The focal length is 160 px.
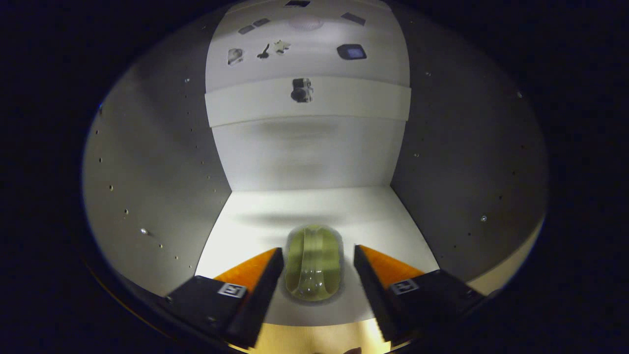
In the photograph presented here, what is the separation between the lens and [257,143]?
257 mm

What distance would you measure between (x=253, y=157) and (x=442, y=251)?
1.162 feet

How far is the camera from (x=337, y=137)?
0.262 meters

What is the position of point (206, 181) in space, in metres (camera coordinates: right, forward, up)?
(-0.191, 0.227, 0.004)

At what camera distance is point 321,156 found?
0.924ft

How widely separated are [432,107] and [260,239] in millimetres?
337

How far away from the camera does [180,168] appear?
16.2 centimetres

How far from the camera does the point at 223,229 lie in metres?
0.227

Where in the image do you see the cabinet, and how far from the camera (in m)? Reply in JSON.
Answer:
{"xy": [304, 206], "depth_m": 0.279}

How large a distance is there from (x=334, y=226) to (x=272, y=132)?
0.201 metres

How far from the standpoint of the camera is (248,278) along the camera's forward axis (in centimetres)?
8.4

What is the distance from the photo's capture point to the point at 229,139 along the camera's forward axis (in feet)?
0.806

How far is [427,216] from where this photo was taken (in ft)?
0.668

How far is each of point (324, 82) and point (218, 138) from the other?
0.212 metres

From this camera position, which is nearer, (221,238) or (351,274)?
(351,274)

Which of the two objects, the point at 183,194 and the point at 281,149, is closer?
the point at 183,194

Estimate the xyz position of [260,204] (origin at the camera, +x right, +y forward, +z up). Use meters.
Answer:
(-0.107, 0.284, -0.044)

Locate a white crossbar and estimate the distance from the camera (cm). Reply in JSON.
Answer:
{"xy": [343, 101], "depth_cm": 22.1}

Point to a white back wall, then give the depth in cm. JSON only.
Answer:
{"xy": [309, 152], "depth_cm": 27.6}

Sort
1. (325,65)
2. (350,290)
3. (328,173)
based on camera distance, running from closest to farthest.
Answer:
1. (350,290)
2. (325,65)
3. (328,173)
